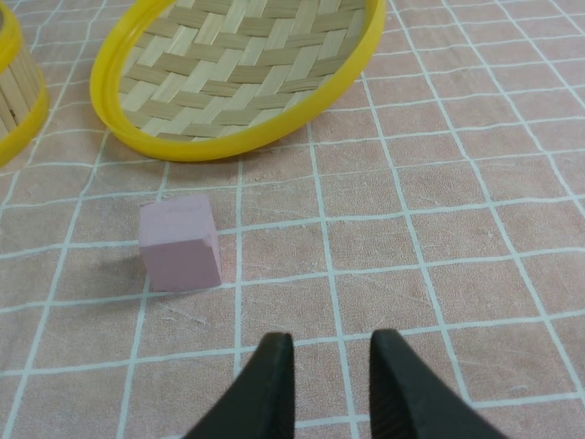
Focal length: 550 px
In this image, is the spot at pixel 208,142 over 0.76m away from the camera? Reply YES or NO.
NO
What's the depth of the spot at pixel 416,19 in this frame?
0.507m
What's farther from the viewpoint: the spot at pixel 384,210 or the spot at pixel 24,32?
the spot at pixel 24,32
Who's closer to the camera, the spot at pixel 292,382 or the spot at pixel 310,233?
the spot at pixel 292,382
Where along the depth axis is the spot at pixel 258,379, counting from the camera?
0.092m
